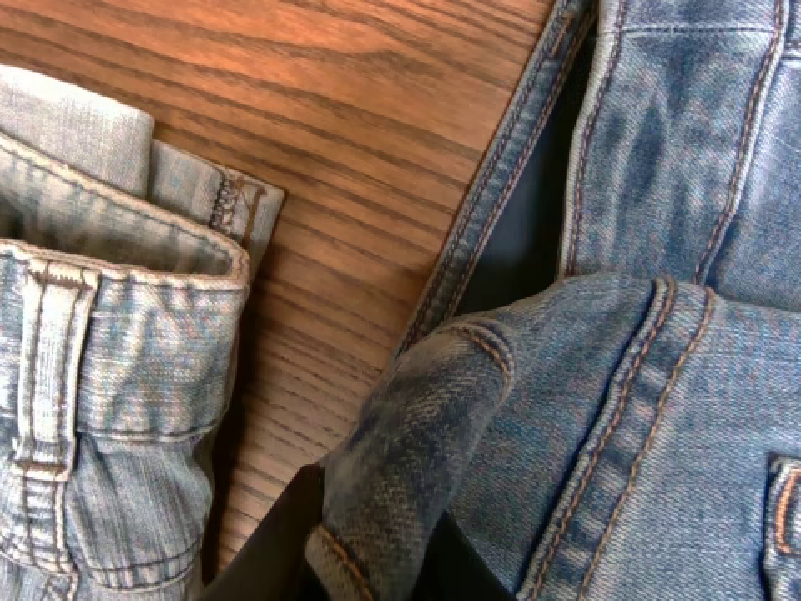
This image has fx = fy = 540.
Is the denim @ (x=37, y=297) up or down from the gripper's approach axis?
Up
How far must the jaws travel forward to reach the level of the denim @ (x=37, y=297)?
24 mm
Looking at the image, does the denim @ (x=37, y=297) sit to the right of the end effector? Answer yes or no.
No
